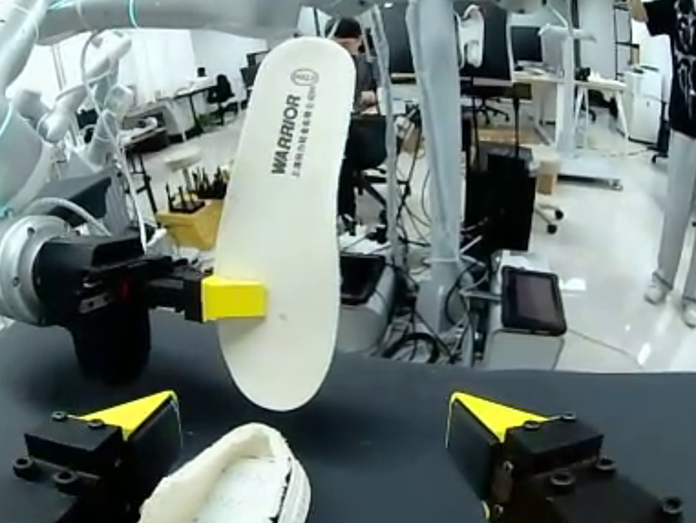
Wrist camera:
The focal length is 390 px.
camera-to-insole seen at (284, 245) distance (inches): 9.3
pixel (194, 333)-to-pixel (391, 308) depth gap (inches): 32.4
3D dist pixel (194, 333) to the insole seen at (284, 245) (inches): 10.0
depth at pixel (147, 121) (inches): 87.2
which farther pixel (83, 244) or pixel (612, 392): pixel (612, 392)
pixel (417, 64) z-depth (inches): 32.1
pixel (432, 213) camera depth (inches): 42.4
